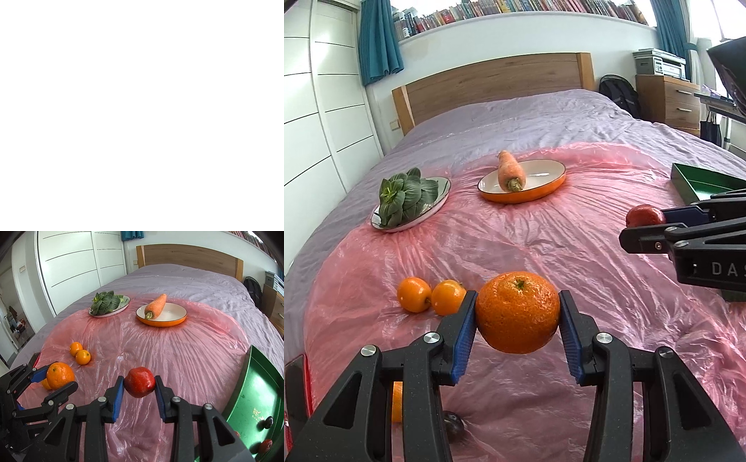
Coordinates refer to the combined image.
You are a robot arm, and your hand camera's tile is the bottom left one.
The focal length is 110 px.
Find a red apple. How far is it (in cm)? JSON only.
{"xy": [140, 382], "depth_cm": 10.0}
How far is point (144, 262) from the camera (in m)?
1.24
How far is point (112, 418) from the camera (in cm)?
6.5
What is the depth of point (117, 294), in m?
0.53
